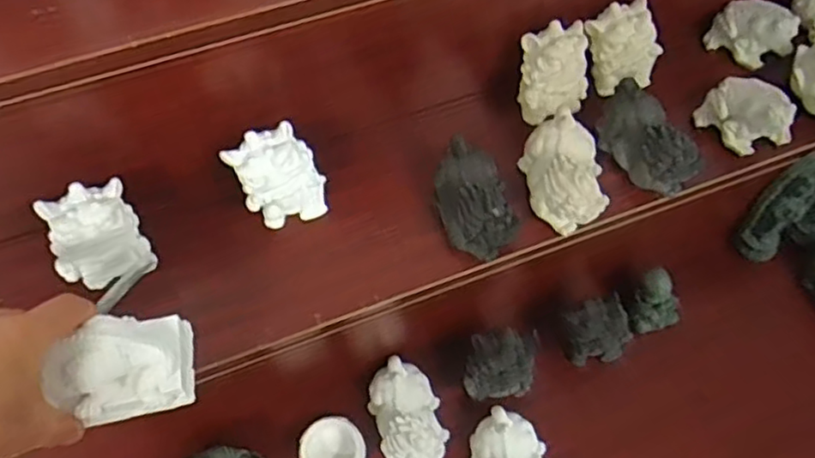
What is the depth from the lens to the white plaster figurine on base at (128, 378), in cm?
45.4
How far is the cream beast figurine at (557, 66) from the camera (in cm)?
66.6
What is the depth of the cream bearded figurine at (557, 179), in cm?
62.5
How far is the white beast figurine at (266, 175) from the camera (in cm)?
60.1
